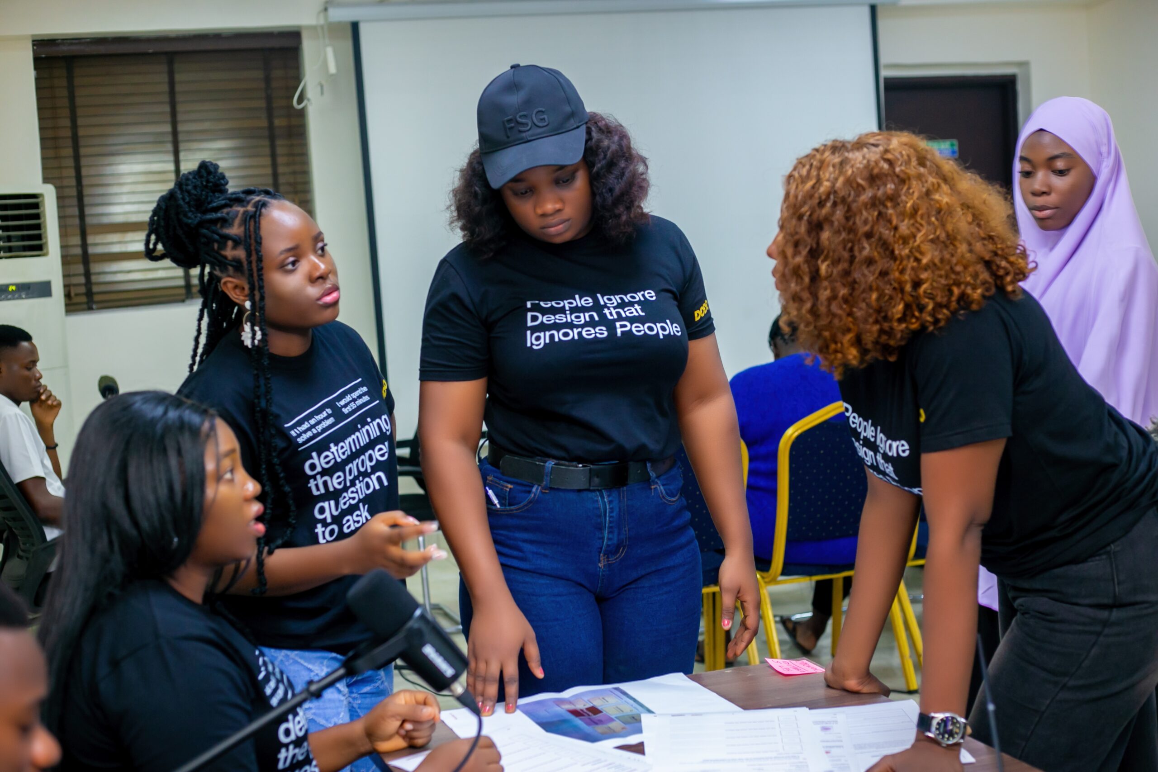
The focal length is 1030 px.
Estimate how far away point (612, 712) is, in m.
1.346
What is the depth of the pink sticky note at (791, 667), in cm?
149.1
